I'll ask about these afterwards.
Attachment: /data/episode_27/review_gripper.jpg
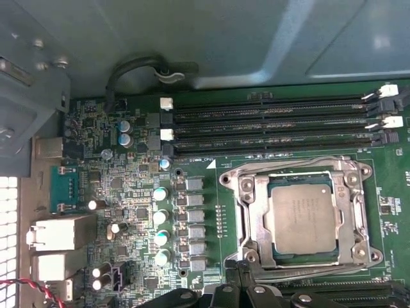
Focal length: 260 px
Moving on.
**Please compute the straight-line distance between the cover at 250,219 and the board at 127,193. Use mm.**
Around 84 mm.

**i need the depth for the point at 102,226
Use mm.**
Around 171 mm.

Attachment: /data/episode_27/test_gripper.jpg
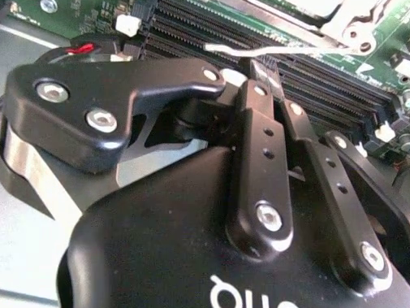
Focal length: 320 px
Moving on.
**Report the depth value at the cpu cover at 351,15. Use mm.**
Around 132 mm.

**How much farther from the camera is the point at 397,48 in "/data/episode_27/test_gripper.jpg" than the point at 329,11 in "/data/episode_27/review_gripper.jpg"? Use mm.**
42 mm.

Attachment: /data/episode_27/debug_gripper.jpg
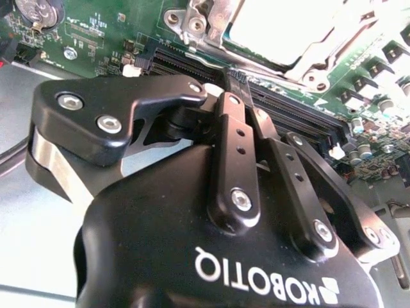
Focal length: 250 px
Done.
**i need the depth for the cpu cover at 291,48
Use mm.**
Around 124 mm.

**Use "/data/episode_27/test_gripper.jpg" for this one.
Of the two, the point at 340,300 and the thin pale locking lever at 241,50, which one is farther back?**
The thin pale locking lever at 241,50.

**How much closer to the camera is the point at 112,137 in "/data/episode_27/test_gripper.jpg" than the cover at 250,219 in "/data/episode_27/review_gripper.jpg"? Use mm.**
84 mm.

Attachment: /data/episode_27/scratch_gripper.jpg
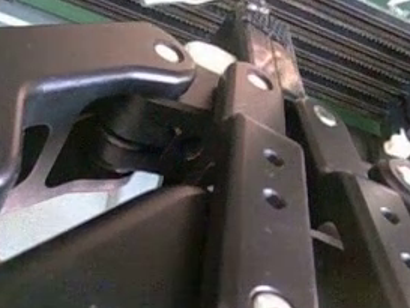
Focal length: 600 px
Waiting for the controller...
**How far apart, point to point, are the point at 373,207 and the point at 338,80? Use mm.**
Around 101 mm.

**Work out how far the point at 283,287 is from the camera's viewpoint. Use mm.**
Around 76 mm.

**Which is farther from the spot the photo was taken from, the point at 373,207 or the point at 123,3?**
The point at 123,3.

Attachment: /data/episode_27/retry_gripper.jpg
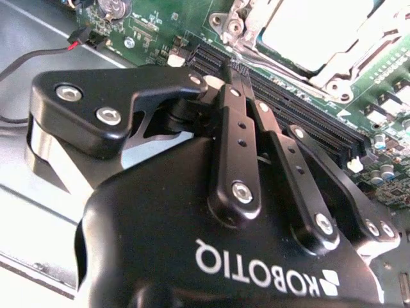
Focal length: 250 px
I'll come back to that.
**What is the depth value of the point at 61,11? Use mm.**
Around 196 mm.

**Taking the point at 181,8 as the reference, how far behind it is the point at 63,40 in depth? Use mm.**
Around 31 mm.

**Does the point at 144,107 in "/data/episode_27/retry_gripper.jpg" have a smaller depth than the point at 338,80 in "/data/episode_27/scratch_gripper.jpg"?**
Yes.

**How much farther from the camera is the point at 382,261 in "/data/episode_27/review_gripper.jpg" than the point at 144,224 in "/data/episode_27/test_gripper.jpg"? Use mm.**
98 mm.

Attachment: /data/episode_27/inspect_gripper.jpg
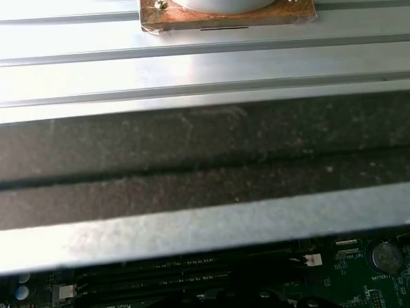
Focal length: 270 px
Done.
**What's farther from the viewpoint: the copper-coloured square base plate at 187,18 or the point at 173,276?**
The copper-coloured square base plate at 187,18.

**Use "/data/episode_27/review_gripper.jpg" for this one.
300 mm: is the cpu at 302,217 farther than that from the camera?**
No.

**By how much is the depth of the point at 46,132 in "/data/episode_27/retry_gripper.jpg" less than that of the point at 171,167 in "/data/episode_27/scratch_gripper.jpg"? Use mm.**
37 mm.

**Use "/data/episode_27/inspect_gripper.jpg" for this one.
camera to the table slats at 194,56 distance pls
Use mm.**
Around 230 mm.

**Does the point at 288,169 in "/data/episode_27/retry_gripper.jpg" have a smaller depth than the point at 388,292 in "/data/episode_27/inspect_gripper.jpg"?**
Yes.

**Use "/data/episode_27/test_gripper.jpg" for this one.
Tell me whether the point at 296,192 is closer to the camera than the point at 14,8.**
Yes.

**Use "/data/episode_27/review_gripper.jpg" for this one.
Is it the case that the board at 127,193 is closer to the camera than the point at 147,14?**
No.

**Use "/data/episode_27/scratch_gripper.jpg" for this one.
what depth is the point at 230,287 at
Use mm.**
Around 72 mm.

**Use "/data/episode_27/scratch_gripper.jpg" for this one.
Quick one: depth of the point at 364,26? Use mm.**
Around 180 mm.

